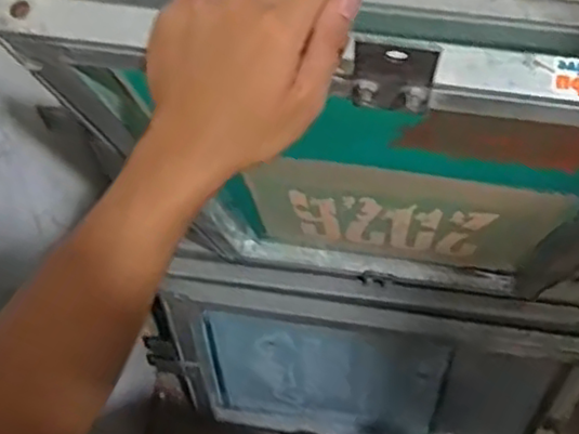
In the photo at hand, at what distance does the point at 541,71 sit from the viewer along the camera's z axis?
38.4 centimetres

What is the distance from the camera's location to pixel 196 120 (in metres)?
0.381

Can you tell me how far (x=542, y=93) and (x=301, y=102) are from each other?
5.27 inches

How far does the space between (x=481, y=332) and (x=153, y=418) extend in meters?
0.757

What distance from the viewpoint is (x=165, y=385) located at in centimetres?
147.9

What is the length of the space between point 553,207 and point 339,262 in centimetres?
43.2

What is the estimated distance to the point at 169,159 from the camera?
387 millimetres

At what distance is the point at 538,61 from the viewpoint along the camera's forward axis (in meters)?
0.387

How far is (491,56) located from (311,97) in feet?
0.341

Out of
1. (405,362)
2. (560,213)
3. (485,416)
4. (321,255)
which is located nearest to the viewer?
(560,213)

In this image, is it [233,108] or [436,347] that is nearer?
[233,108]

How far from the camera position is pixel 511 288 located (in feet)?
3.210

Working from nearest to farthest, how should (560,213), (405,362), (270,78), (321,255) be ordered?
(270,78) → (560,213) → (321,255) → (405,362)

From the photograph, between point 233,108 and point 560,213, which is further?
point 560,213

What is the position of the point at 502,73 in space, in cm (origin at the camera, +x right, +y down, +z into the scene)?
(11.9, -8.0, 38.8)

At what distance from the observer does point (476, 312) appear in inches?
40.88

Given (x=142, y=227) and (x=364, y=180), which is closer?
(x=142, y=227)

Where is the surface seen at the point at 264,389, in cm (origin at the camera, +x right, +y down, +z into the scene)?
(-4.6, 32.2, 130.8)

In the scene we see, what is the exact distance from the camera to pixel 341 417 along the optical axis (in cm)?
134.2

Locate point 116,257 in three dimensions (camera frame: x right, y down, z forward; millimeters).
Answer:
(-93, 22, 392)

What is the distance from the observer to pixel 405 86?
1.294ft

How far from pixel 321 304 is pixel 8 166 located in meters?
0.490

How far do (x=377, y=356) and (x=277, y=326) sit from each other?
17.9 cm
